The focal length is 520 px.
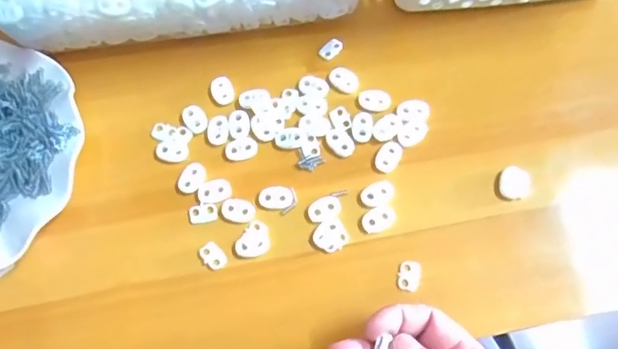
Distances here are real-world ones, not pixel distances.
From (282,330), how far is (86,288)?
134mm

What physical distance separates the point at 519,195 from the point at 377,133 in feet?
0.35

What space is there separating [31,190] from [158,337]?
0.440 feet

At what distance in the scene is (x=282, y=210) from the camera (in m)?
0.36

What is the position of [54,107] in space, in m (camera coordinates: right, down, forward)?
(-0.180, -0.048, 0.368)

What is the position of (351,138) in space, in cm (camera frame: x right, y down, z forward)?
(3.1, -2.6, 37.5)

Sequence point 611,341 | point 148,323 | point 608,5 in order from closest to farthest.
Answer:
point 148,323, point 608,5, point 611,341

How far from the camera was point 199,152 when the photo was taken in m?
0.38

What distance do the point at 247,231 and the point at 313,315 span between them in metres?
0.07

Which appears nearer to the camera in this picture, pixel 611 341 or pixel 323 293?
pixel 323 293

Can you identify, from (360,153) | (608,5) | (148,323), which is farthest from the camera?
(608,5)

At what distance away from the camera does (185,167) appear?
37.2 centimetres

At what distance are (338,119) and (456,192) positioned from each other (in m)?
0.10

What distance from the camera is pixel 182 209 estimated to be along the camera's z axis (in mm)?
362

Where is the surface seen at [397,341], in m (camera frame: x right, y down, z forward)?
(0.050, 0.093, 0.289)

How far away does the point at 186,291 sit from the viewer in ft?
1.13

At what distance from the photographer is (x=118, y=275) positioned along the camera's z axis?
1.152ft

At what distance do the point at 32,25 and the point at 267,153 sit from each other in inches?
7.22

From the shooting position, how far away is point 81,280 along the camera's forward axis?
0.35 metres

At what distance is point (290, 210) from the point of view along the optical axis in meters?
0.36

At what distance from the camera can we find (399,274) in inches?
13.53

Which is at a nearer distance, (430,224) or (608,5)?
(430,224)

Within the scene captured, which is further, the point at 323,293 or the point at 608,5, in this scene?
the point at 608,5
